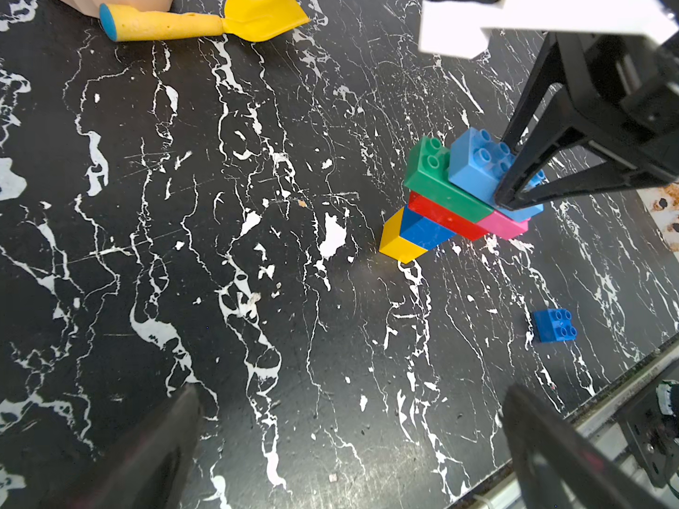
### If a left-to-right scan line sweeps across the photo, does it pass the gripper after or before the yellow brick at [402, 250]?
before

### Suppose the planner mirrors the frame horizontally. Which side, right or left, holds the light blue block at [480, 163]?
left

### With y measured downward from the top of the image, whose center has the higher y number, the light blue block at [480, 163] or the yellow brick at [402, 250]?
the yellow brick

